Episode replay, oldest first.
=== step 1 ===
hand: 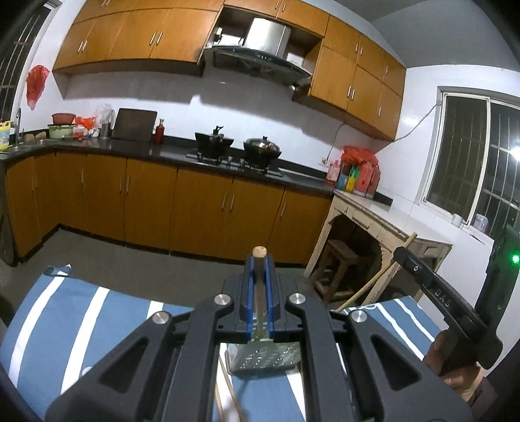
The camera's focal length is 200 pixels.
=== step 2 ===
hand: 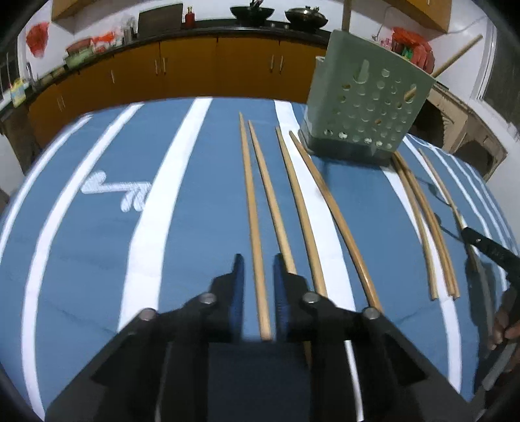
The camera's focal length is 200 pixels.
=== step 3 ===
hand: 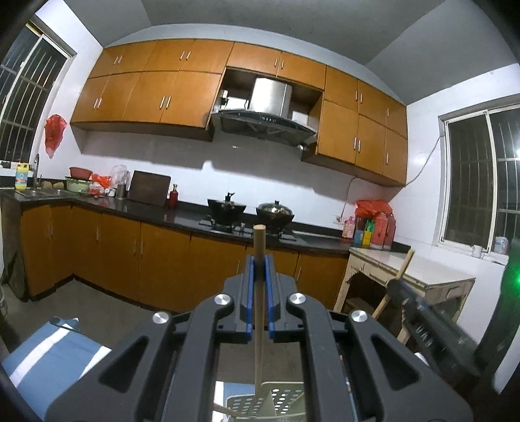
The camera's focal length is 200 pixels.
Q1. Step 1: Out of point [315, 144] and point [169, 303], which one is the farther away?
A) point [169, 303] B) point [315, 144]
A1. B

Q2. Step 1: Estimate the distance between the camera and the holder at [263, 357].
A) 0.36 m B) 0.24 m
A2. B

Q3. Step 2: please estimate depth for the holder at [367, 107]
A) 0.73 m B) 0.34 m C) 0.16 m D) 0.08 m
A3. C

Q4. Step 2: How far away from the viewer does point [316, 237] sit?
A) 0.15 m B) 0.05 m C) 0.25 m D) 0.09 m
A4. A

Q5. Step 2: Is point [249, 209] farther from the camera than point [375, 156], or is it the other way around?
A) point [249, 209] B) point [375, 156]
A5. B

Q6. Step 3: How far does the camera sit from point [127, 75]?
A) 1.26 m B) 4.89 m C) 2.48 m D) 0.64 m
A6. A

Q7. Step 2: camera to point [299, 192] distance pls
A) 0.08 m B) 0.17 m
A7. B

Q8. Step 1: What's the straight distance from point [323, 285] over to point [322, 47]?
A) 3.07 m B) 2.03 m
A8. B

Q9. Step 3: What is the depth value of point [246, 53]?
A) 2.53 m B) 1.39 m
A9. B

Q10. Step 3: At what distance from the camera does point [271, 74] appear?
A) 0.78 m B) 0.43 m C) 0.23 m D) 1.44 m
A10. D

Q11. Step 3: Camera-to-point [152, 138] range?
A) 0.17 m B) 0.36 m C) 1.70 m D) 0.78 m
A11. C

